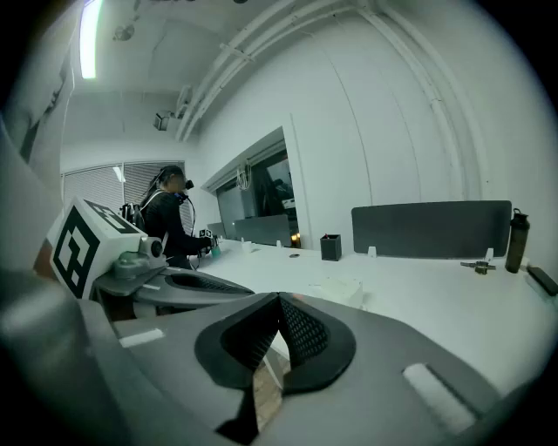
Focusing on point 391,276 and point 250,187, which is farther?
point 250,187

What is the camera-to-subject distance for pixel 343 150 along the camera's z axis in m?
0.73

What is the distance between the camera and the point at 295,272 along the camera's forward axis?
1.924ft

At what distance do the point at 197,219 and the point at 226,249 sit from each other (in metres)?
1.35

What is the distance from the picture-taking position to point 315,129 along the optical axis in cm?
79.9

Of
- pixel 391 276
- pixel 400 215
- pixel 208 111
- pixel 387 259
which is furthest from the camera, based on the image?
pixel 208 111

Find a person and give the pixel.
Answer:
(170,222)

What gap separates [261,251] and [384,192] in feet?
2.98

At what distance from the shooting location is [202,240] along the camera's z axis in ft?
2.67

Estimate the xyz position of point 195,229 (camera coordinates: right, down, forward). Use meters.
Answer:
(-1.478, 0.108, 2.074)

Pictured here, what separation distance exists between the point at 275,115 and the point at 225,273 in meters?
1.28

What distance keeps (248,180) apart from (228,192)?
0.64 metres

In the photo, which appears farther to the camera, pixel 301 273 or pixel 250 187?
pixel 250 187

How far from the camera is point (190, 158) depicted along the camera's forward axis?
194.6 cm

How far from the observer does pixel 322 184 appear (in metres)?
0.87

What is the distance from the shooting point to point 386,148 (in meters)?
0.57

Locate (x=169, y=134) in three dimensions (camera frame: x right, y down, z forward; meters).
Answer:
(-1.896, -1.527, 1.595)

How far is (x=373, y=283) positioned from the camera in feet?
1.23
